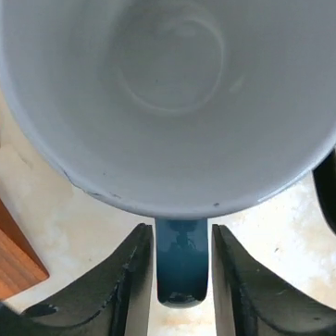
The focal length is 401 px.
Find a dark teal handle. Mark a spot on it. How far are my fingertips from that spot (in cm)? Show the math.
Where the fingertips would meet: pixel (181, 235), depth ≈ 14.9 cm
Dark teal handle: pixel (182, 266), depth ≈ 11.6 cm
Ahead = object depth − fingertip depth = 11.6 − 14.9 = -3.3 cm
Right of the fingertips ≈ 0.0 cm
Down from the fingertips ≈ 0.5 cm
Total distance = √(ahead² + right² + down²) = √((-3.3)² + 0.0² + 0.5²) = 3.3 cm
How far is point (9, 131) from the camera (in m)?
0.183
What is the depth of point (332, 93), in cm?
9.6
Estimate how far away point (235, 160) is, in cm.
11.0
